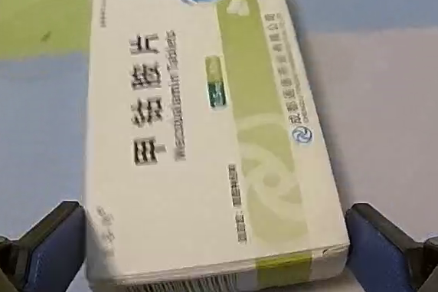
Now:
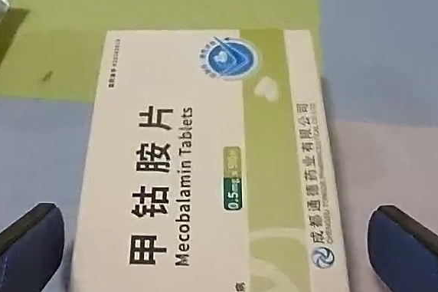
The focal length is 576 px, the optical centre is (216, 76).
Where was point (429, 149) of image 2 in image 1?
[395, 48]
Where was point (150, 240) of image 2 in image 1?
[150, 141]
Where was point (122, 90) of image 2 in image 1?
[112, 28]
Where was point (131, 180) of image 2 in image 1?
[129, 97]
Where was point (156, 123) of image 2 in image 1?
[145, 48]
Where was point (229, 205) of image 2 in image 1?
[215, 104]
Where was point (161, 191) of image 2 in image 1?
[156, 102]
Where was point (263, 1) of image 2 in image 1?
out of view
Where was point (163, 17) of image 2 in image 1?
out of view
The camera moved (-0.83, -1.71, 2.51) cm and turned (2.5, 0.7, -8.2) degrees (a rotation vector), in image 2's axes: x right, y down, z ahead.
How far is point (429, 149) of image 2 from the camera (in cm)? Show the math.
Same point in image 1: (395, 48)
Lens distortion: too large to triangulate
Estimated depth ≈ 19.4 cm
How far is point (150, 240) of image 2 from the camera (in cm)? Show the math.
Same point in image 1: (150, 141)
Lens distortion: too large to triangulate
Estimated depth ≈ 13.0 cm
